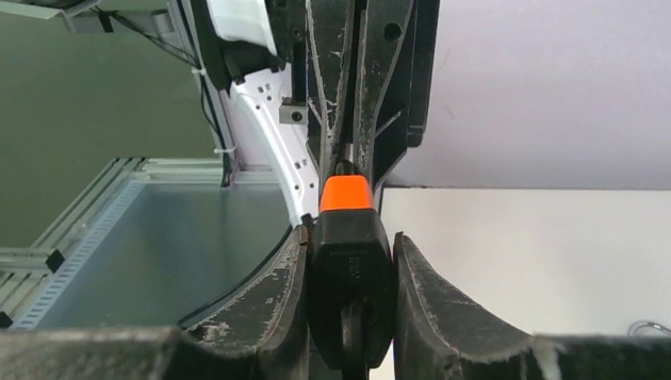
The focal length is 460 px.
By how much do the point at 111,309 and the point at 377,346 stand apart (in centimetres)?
66.2

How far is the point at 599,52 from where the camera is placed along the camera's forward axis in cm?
68.5

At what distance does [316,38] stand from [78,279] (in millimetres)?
699

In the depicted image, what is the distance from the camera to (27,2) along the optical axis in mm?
617

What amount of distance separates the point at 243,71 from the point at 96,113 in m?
0.933

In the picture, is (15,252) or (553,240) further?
(15,252)

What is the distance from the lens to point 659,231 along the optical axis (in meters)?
0.665

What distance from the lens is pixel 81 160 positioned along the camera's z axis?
141.8cm

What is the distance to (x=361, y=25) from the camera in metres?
0.192

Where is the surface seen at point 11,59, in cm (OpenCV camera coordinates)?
(-85.3, -34.6, 125.1)

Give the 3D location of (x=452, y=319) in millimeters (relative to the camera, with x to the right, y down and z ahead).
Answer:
(21, 23, 81)

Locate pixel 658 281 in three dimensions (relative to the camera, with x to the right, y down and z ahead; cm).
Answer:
(44.1, 12.5, 59.7)

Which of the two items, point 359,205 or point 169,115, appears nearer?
point 359,205

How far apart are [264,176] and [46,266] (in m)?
0.383

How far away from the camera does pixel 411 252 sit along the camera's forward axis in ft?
0.401

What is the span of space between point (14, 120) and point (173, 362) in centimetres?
164.3

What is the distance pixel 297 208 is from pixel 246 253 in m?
0.226

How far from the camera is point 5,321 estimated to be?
0.675 meters

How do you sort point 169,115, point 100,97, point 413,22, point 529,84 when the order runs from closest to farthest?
point 413,22, point 529,84, point 169,115, point 100,97

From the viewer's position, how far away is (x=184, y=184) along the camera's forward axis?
2.972 feet

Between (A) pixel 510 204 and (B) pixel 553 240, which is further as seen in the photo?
(A) pixel 510 204

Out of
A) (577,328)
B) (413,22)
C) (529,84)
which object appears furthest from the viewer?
(529,84)

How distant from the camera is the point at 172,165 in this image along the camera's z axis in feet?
3.158
